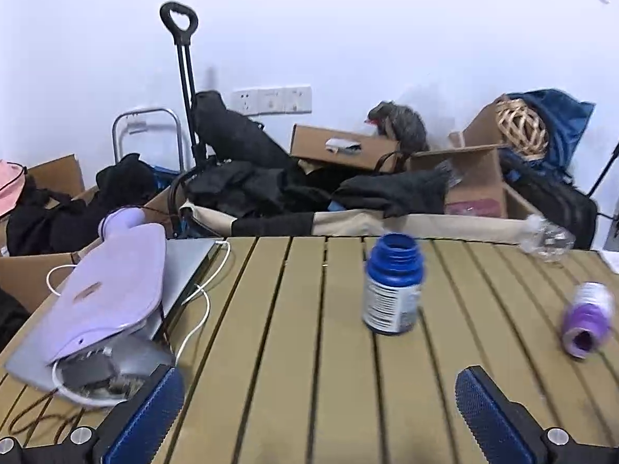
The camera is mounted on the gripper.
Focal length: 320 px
**Which way would a fan aimed from the blue jar at the laptop push the air, right or left as seen by the camera?**
left

**Would a rightward swipe starting at the laptop, as seen by the camera, head toward the blue jar?**
yes

**Would a small pan to the right move the lilac case located at (117,291) closer to the edge of the picture?**
yes

**Suppose two grippers wait at opposite side edges of the image. Which one, left or right, has the longer reach to the lilac case located at (117,291)?**
right

